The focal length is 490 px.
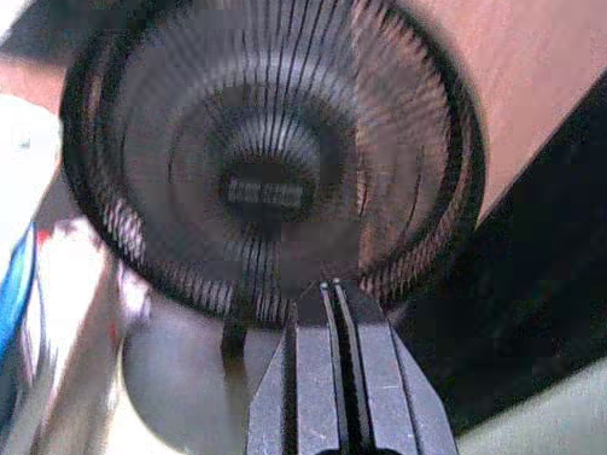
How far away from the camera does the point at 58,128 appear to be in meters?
0.306

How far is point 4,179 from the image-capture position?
0.865 feet

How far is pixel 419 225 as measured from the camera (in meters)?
0.438

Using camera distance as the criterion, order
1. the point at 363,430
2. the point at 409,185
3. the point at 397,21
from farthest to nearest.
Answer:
1. the point at 409,185
2. the point at 397,21
3. the point at 363,430

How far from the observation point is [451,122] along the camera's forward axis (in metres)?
0.383

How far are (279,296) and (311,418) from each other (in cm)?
41.2

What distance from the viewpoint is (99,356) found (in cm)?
63.2

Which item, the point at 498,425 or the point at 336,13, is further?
the point at 498,425

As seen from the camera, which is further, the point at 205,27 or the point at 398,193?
the point at 398,193

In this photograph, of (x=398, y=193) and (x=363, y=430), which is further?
(x=398, y=193)

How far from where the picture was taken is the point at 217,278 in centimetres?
46.9

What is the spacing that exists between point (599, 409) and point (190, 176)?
0.385 metres

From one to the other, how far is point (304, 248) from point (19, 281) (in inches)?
9.97

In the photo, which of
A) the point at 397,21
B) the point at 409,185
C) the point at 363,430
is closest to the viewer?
the point at 363,430

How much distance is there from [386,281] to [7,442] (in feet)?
1.091

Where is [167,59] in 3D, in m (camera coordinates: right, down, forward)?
(-0.102, -0.125, 0.362)

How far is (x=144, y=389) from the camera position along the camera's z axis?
2.409 ft

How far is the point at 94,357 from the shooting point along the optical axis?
1.988ft

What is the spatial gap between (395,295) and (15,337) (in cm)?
33.3

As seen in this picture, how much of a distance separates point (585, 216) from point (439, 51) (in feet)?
0.486

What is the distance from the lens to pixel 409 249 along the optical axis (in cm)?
45.2

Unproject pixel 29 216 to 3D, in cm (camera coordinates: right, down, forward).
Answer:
(-15.0, -0.6, 26.2)

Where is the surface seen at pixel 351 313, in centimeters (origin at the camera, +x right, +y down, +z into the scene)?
(0.9, 1.6, 9.2)
